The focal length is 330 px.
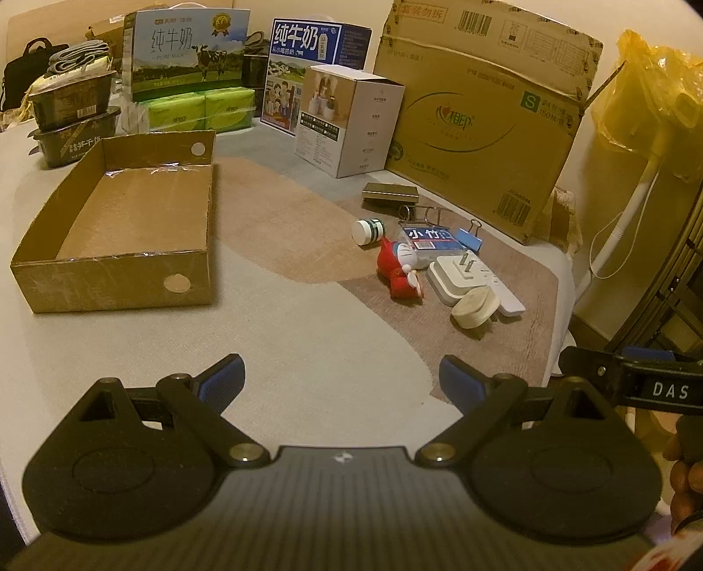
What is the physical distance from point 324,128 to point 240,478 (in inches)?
22.47

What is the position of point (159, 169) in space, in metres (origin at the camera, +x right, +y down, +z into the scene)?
(-0.315, -0.187, 0.480)

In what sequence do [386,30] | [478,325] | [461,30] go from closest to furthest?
[478,325], [461,30], [386,30]

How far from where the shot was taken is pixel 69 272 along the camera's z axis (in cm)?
21.9

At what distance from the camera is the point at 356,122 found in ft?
1.67

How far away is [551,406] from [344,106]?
1.720ft

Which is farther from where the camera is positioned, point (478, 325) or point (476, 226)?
point (476, 226)

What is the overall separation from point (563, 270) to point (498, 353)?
0.30 m

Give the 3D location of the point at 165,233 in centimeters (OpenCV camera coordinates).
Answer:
(-22.1, -5.7, 36.5)

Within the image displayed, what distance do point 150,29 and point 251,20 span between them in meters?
1.39

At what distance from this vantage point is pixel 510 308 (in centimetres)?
36.1

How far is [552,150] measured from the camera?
0.42 metres

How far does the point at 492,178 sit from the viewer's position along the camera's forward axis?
51.2cm

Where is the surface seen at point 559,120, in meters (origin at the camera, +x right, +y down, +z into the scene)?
(0.341, -0.249, 0.389)

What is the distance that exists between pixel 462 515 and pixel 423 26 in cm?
66.3

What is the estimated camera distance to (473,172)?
53.2cm

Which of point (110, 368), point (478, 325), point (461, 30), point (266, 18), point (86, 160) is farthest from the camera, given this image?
point (266, 18)

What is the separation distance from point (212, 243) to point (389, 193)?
0.873 feet

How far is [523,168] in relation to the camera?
1.529ft

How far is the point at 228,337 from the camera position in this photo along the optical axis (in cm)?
28.0

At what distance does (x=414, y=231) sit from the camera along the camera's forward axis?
1.373 feet

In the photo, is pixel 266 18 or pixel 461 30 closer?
pixel 461 30

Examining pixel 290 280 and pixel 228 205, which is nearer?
pixel 290 280
